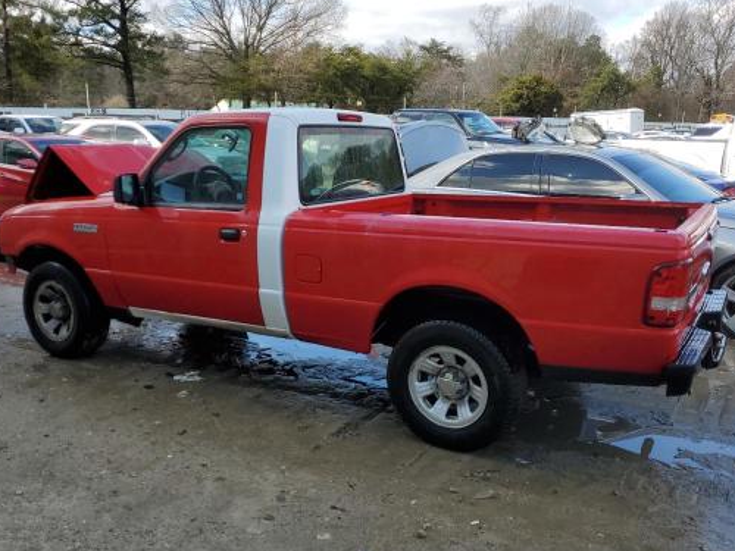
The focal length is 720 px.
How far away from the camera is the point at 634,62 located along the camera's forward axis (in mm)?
68938

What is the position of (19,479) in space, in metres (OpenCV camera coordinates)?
(-1.83, 1.08, 3.74)

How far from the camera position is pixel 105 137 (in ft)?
54.5

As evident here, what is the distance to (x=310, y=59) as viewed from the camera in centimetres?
4416

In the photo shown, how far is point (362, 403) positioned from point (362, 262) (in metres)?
1.20

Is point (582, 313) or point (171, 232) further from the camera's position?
point (171, 232)

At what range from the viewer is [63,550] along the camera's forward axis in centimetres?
311

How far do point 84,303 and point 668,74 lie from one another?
69889mm

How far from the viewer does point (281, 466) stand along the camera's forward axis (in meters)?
3.94

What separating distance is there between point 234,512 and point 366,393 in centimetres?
176

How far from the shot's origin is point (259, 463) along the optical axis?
3.97 meters

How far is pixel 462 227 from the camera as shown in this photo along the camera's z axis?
12.6 feet

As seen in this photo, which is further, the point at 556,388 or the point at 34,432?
the point at 556,388

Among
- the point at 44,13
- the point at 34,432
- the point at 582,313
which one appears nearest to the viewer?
the point at 582,313

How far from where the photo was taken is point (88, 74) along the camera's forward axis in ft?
151

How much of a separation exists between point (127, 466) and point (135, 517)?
576 mm

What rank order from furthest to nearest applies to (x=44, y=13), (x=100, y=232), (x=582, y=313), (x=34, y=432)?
(x=44, y=13), (x=100, y=232), (x=34, y=432), (x=582, y=313)

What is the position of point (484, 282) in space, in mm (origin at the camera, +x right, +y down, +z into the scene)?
(608, 40, 3778)

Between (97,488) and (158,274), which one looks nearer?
(97,488)

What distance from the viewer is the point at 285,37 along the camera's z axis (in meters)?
46.5

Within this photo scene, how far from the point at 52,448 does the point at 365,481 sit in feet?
6.06

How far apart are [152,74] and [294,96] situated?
8539 millimetres

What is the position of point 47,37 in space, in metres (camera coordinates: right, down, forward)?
(-16.85, -12.53, 38.38)
